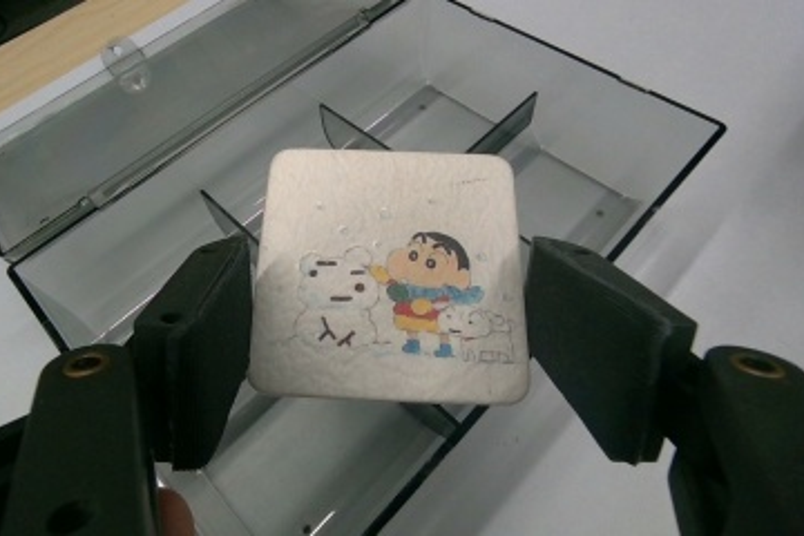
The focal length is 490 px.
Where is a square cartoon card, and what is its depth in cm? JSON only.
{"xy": [389, 322], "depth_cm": 9.1}
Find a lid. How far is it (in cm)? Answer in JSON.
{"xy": [68, 159], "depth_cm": 22.2}
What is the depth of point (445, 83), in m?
0.224
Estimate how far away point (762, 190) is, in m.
0.188
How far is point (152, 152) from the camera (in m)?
0.157
